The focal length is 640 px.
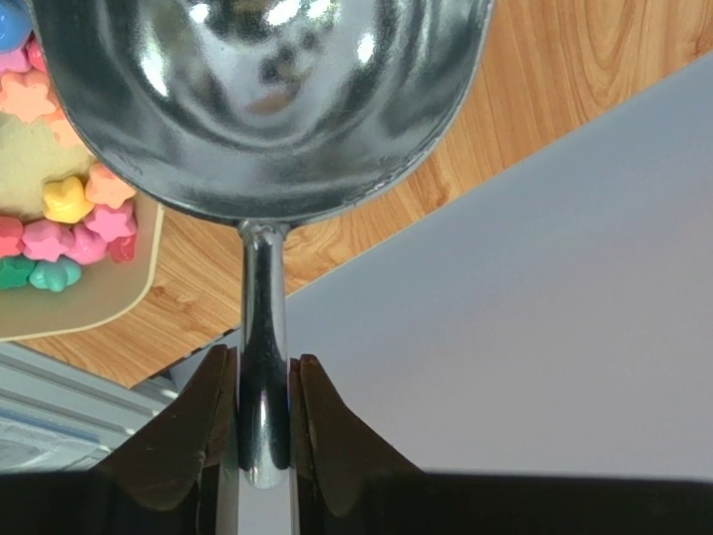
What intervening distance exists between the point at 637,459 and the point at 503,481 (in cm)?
40.9

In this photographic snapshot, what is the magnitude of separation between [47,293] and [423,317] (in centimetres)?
26.4

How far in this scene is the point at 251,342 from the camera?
0.12 meters

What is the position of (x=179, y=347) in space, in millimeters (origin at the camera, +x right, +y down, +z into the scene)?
(-123, 56, 432)

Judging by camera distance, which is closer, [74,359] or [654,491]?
[654,491]

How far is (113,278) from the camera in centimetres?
30.9

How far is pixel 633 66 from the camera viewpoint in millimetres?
391

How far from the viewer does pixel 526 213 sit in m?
0.47

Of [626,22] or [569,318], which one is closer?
[626,22]

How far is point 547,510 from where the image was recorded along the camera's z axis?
0.03m

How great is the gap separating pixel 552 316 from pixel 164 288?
25.4 cm

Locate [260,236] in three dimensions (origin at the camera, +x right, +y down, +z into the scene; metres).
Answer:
(-0.017, -0.006, 0.114)

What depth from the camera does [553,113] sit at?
1.294 feet

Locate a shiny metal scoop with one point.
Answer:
(261, 66)

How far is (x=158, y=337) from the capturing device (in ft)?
1.36

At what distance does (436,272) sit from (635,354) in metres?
0.14

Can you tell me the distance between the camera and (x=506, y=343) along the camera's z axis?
0.45 metres

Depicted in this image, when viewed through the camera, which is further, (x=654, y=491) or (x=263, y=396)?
(x=263, y=396)
